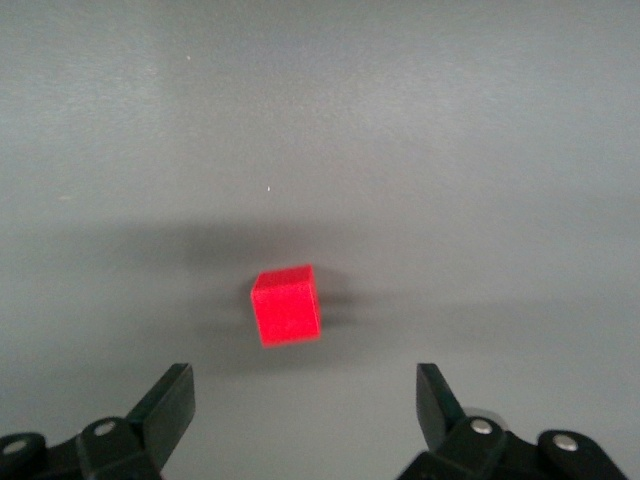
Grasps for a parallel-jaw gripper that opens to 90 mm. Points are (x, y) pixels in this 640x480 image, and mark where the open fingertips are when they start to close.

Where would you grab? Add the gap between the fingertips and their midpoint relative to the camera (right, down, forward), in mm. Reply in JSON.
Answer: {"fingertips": [[245, 302], [332, 288]], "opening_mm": 56, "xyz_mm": [-21, 35, 248]}

